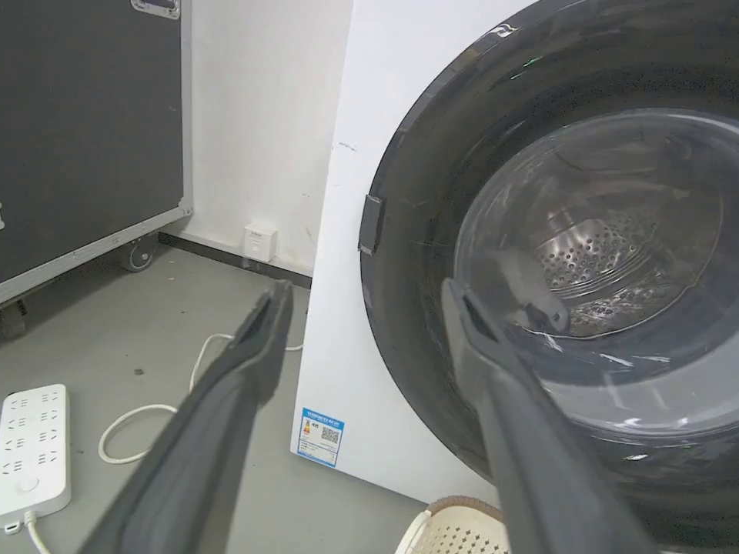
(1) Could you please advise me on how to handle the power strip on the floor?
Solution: Please keep it dry and lift it by its body rather than pulling on its cord.
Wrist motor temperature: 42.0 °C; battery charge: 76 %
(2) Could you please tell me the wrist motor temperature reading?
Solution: The wrist motor temperature is 42.0 °C.
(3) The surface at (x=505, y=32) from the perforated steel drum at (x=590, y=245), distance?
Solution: Straight line: 24.1 centimeters.
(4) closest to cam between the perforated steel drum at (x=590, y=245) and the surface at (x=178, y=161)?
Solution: The perforated steel drum at (x=590, y=245), it seems.
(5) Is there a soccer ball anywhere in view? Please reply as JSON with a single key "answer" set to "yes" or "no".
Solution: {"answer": "no"}
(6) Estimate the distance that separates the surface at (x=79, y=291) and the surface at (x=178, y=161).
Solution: They're about 43.0 centimeters apart.
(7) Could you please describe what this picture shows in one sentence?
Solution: Two dark gripper fingers reach toward a white front-loading washing machine with a dark round door, with a white power strip, a cable, part of a light-coloured basket and a large dark case on wheels around it on a grey floor.
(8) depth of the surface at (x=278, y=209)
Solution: The depth is 108.6 centimeters.
